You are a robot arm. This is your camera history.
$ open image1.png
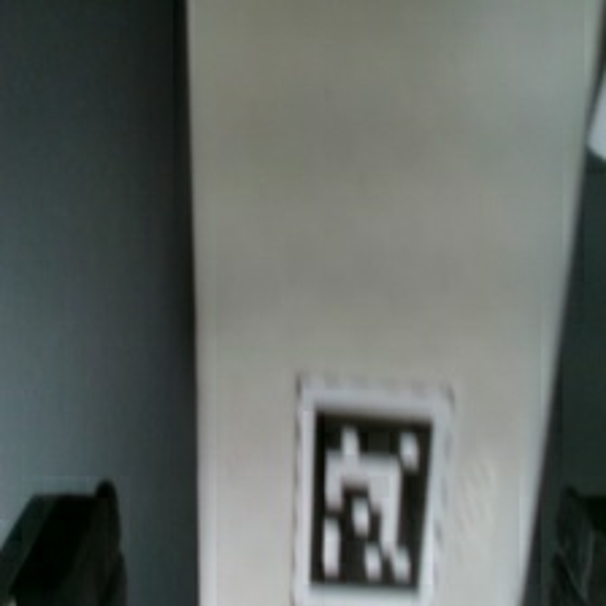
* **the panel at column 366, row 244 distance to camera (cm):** 6.9
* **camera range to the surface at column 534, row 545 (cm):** 11.7
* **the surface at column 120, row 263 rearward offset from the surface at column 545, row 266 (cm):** 2.9
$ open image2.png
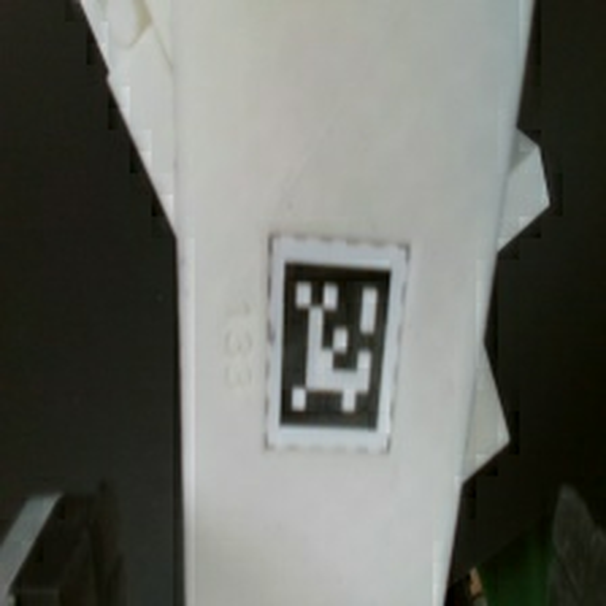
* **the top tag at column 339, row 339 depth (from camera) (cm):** 8.1
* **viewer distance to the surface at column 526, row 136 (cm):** 23.0
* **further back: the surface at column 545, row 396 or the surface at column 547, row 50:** surface at column 545, row 396
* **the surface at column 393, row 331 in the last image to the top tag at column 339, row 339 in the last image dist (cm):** 1.0
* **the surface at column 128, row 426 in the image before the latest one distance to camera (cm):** 10.6
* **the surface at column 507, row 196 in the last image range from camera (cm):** 22.3
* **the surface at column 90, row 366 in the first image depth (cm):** 10.3
